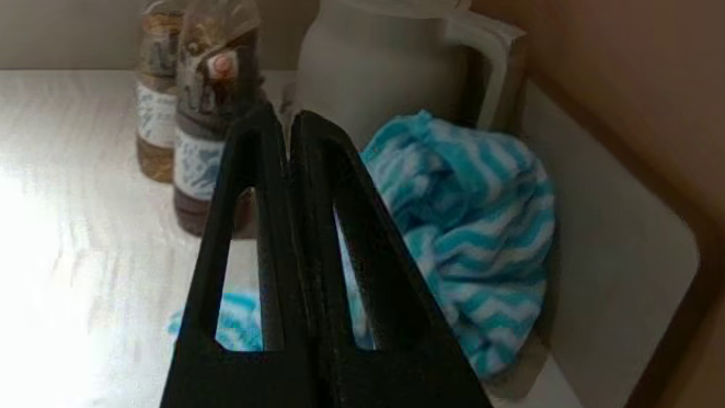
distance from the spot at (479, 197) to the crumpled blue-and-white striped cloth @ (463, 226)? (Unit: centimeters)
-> 2.4 cm
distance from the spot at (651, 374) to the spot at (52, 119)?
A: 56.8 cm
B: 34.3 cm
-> A
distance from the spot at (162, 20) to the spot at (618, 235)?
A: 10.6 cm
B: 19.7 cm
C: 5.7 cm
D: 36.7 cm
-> D
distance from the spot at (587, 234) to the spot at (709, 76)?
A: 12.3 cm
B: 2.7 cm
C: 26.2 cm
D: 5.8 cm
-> A
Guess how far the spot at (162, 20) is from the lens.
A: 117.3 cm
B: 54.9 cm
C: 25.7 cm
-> B
